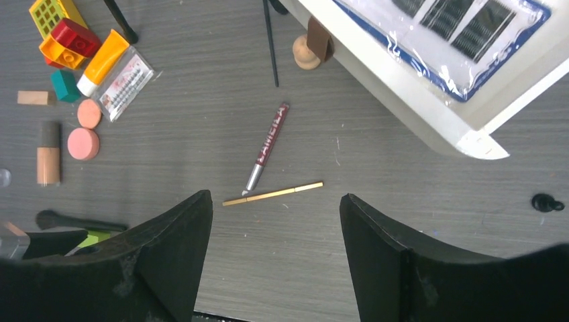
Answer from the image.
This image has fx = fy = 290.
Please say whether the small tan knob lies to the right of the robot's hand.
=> yes
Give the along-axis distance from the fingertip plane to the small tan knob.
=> Along where the gripper points, the separation between its tips and the small tan knob is 26.0 cm.
